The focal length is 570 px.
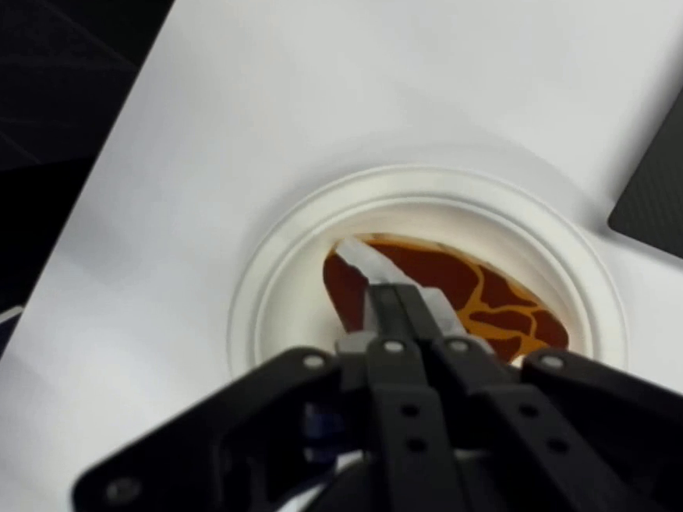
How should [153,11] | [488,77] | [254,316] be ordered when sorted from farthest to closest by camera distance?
[153,11] → [254,316] → [488,77]

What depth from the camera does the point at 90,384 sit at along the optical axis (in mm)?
262

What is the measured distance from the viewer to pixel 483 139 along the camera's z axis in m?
0.224

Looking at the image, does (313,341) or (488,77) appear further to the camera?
(313,341)

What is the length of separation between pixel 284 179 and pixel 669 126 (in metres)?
0.142

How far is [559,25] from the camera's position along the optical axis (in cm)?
21.3

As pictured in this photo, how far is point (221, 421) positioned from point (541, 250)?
0.550ft

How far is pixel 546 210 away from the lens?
0.228 m

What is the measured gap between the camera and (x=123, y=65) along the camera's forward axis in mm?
1012

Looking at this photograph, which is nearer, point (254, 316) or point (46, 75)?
point (254, 316)

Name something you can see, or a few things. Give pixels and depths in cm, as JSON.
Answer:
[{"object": "white napkin", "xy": [368, 259], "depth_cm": 21.8}, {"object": "round white plate", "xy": [430, 176], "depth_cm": 22.6}]

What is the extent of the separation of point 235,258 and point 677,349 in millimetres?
180

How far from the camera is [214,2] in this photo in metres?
0.218

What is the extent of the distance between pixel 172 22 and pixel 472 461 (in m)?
0.198

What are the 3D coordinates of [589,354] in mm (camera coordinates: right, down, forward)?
(98, 39, 239)

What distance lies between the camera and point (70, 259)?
24.8 centimetres

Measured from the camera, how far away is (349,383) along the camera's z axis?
12.3 centimetres

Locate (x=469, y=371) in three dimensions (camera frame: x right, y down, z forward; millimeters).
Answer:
(26, 24, 121)
